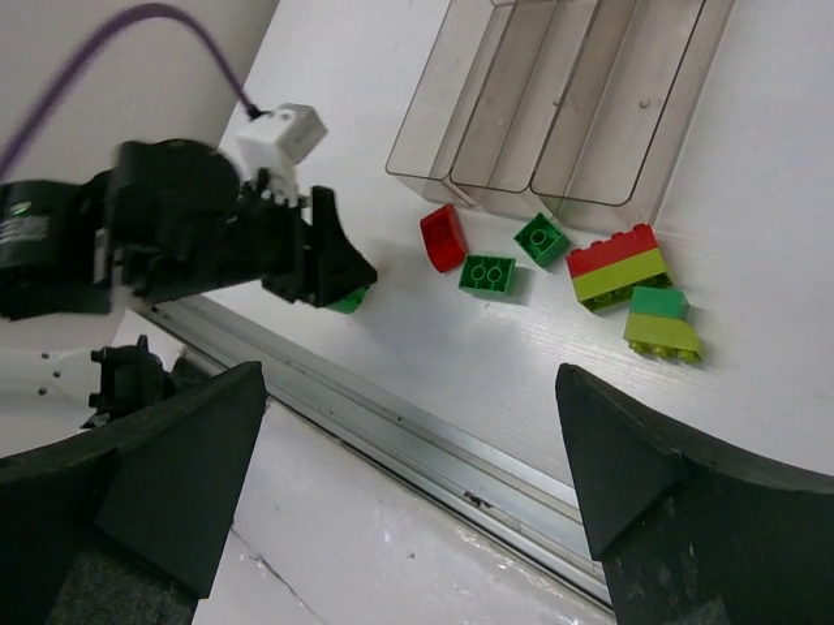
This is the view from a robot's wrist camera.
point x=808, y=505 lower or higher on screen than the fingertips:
Lower.
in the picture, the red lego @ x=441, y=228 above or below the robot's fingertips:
Above.
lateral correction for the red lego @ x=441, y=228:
Right.
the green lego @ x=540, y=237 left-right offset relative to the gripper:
Right by 9.6cm.
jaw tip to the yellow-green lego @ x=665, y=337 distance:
24.4cm.
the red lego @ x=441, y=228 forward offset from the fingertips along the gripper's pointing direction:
28.1cm.
